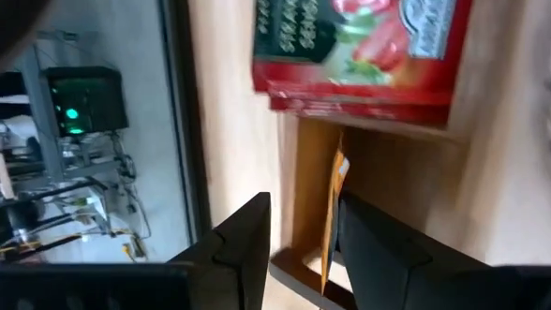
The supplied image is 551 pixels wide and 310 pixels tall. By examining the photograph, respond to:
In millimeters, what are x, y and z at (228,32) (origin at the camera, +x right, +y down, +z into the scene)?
(-36, -92, 228)

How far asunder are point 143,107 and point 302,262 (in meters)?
2.248

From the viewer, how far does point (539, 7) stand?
10.9cm

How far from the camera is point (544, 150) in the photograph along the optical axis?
0.117 m

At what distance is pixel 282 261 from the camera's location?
0.484ft

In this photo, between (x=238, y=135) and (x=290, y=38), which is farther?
(x=238, y=135)

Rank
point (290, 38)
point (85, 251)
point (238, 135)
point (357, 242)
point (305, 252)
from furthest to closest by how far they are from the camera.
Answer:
point (85, 251), point (238, 135), point (305, 252), point (290, 38), point (357, 242)

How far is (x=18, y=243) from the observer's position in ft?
8.409

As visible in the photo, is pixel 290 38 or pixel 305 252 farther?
pixel 305 252

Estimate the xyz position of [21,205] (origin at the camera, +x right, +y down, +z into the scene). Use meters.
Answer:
(-2.226, 0.443, 2.643)

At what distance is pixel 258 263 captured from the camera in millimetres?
79

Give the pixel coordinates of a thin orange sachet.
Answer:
(330, 215)

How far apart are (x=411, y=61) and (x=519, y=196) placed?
0.264 ft

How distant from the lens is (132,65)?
2123mm

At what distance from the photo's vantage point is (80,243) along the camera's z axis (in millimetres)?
3255

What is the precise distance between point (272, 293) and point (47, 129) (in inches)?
99.24

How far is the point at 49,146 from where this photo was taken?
2.222 meters

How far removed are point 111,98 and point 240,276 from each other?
2.537m
